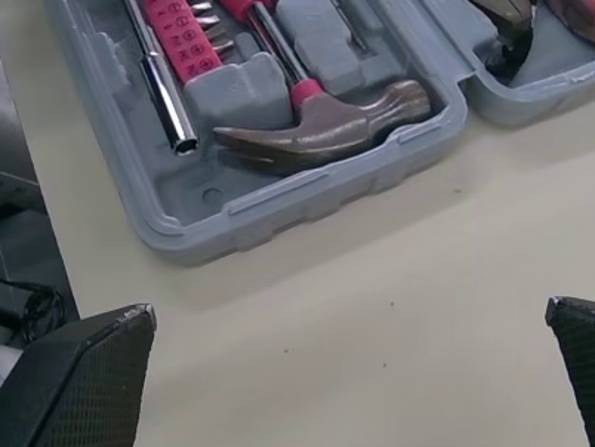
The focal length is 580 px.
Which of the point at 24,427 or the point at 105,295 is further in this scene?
the point at 105,295

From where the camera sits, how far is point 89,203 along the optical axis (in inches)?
8.21

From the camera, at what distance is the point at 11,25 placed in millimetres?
251

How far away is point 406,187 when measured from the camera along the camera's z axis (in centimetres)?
21.3

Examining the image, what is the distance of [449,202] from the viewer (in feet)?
0.686

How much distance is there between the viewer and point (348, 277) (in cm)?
19.6

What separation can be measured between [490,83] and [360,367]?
0.109 m

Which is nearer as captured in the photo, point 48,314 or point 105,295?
point 105,295

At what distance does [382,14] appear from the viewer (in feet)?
0.734

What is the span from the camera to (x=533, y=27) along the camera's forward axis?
236 millimetres

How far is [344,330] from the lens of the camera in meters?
0.187

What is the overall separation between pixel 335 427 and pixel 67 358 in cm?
11.8

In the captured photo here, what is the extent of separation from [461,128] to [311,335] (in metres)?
0.086

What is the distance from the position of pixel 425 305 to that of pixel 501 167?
6.2 cm

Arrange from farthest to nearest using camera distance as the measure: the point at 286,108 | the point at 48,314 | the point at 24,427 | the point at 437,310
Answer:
the point at 48,314, the point at 286,108, the point at 437,310, the point at 24,427

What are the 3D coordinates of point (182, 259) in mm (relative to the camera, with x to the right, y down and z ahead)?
(-37, 12, 187)

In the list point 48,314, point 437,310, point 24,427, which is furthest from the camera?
point 48,314

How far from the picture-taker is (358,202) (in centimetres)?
21.1

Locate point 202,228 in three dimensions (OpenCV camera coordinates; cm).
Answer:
(-3.0, 0.2, 18.2)

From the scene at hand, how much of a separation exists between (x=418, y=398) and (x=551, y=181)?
95 mm

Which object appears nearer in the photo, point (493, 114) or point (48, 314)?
point (493, 114)

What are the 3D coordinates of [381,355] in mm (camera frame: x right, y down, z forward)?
(27, 42, 183)

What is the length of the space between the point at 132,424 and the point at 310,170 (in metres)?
0.120
